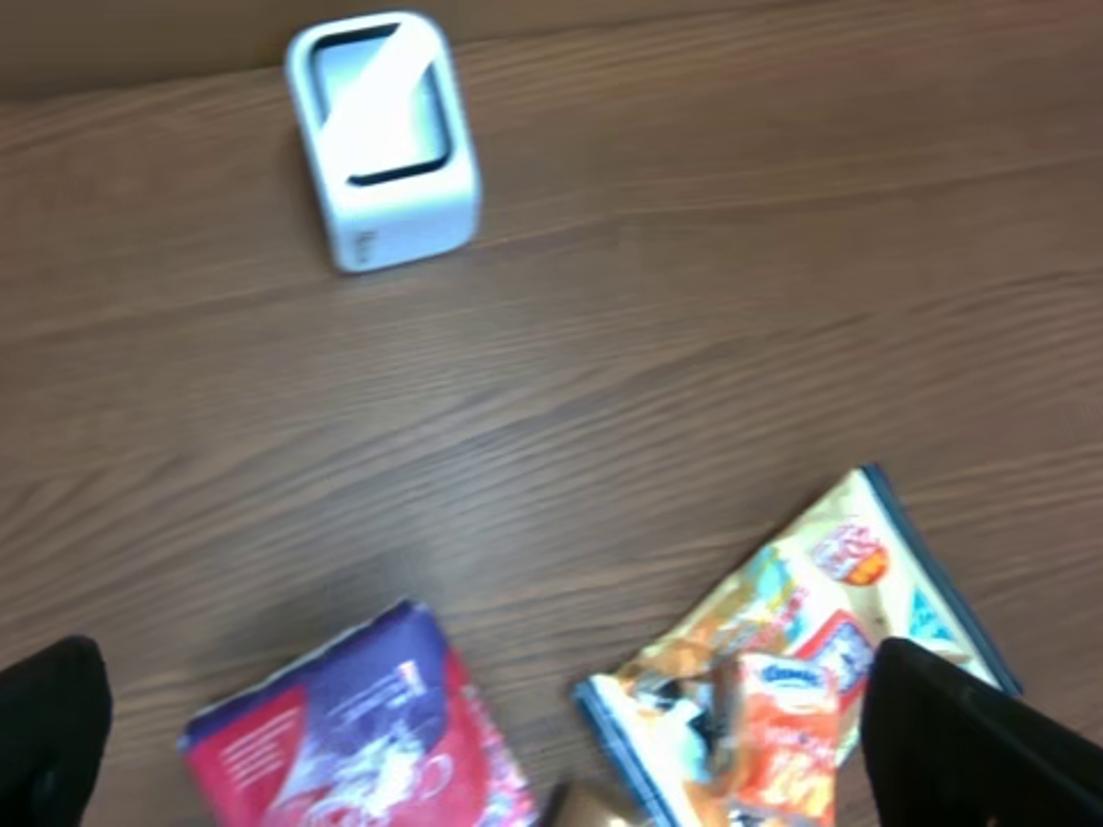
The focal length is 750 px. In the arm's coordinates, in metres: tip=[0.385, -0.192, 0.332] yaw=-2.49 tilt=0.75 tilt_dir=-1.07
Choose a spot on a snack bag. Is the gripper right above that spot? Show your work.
Snack bag: at (842, 586)
Spot straight below the gripper: (390, 644)
Error right in the picture ≈ 0.243 m
Error up in the picture ≈ 0.031 m
Picture right, in the arm's axes = (cos(yaw), sin(yaw)) = (cos(-2.49), sin(-2.49)) = (-0.795, -0.606)
Picture up, in the arm's axes = (-sin(yaw), cos(yaw)) = (0.606, -0.795)
Move = error right * picture right + error up * picture up = 0.243 * (-0.795, -0.606) + 0.031 * (0.606, -0.795) = (-0.174, -0.172) m
New position = tip + move = (0.385, -0.192) + (-0.174, -0.172) = (0.211, -0.364) m
Distance to move = sqrt((-0.174)^2 + (-0.172)^2) = 0.245 m
Lined up (within 0.02 m)? 0.245 >= 0.02, so no
